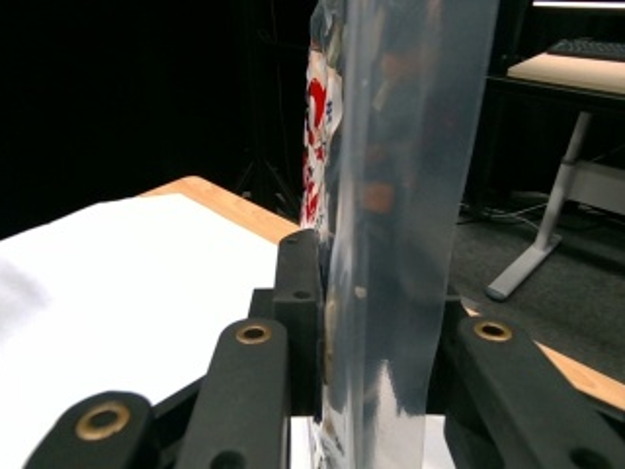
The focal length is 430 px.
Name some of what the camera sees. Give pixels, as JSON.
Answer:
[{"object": "film", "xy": [395, 196]}]

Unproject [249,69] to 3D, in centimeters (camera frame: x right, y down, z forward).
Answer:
(-22.0, -57.3, 146.9)

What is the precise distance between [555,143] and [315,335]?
197.7 centimetres

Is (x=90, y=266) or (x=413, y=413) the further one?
(x=90, y=266)

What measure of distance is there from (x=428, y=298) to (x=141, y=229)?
1.947 feet

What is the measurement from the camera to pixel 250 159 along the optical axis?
5.542 ft

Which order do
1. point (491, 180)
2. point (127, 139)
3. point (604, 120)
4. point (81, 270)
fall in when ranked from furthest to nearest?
point (491, 180) → point (604, 120) → point (127, 139) → point (81, 270)

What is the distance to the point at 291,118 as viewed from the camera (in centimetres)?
163.8

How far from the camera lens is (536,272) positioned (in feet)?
5.152

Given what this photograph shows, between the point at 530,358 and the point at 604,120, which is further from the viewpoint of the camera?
the point at 604,120

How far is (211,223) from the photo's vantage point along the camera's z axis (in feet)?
1.997

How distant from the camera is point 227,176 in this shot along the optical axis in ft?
5.508

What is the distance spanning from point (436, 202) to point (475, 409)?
0.115 ft

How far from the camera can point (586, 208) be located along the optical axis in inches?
73.76

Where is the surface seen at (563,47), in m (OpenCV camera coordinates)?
(0.705, -0.524, 1.187)

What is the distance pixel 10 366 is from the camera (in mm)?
400

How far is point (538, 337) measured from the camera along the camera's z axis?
1315mm

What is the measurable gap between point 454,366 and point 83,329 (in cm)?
45.6
